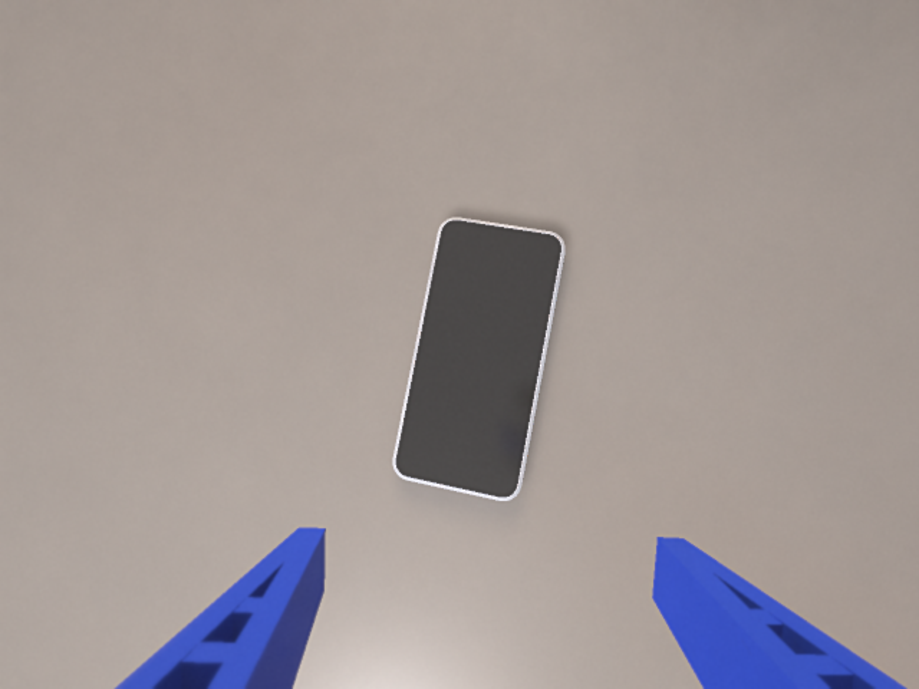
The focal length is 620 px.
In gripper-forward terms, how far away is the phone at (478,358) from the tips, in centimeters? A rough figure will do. Close to 23 cm.
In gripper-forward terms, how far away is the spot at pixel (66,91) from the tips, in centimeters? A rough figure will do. Close to 32 cm.
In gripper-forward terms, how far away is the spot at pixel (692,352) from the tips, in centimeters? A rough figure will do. Close to 22 cm.
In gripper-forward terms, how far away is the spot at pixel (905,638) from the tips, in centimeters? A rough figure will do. Close to 17 cm.
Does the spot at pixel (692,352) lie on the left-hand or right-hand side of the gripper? Looks like right.
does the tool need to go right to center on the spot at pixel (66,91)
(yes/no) No.
